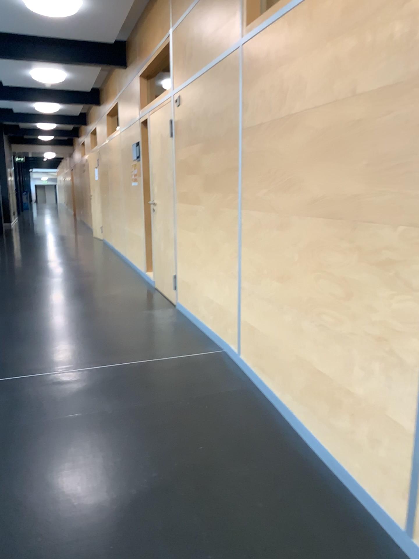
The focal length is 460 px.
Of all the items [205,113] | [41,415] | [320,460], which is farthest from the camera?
[205,113]

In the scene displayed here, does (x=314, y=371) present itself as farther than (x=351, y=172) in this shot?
Yes

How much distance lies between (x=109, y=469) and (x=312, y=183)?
5.36 ft

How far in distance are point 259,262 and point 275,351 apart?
540mm

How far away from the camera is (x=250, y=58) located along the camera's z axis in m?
2.71

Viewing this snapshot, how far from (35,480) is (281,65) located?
91.3 inches

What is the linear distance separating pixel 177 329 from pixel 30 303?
67.7 inches

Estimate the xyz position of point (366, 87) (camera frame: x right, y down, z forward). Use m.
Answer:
(0.61, -0.71, 1.78)

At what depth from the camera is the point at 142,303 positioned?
4.79 metres

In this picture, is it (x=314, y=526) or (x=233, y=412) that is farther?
(x=233, y=412)

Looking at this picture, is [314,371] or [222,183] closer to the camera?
[314,371]

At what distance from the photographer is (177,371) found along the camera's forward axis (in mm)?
3160

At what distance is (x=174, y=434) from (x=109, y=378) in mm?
774

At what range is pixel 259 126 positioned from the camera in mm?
2668

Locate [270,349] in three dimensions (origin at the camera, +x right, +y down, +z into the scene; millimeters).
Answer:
(367, 450, 2738)

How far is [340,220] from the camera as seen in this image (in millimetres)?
1990

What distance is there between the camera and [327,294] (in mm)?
2123

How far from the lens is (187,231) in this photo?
423 cm

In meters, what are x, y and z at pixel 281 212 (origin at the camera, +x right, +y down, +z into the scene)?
(0.39, -0.33, 2.49)

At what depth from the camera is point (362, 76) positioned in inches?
70.7

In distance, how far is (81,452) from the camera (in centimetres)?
225

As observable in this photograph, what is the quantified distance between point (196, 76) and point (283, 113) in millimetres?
1392

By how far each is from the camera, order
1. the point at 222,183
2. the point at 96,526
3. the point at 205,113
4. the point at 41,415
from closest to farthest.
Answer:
the point at 96,526 → the point at 41,415 → the point at 222,183 → the point at 205,113
